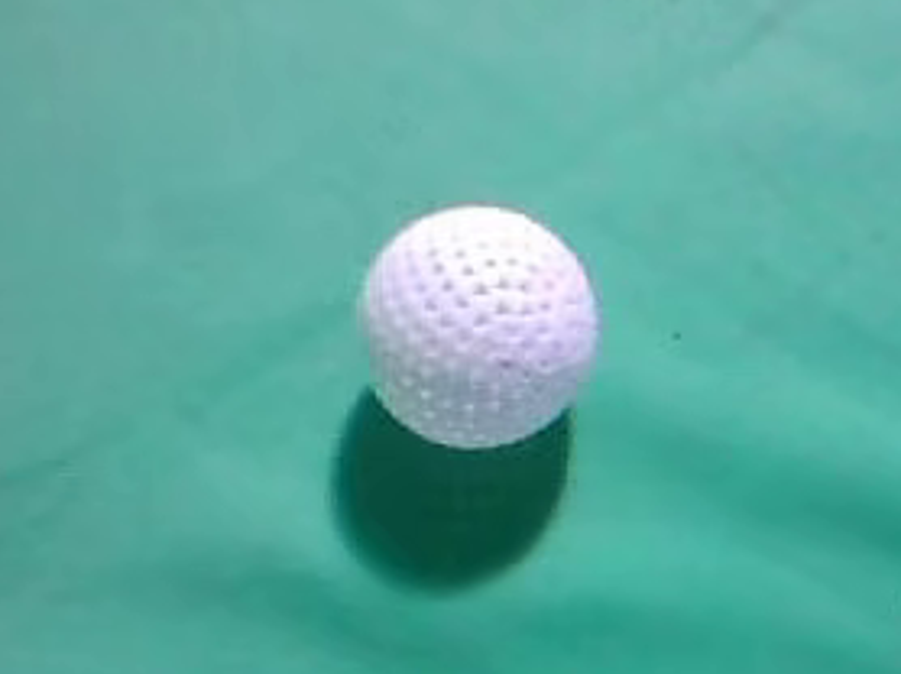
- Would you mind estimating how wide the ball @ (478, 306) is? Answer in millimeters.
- Close to 38 millimeters.
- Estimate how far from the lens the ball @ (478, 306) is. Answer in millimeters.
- I'd say 251 millimeters.
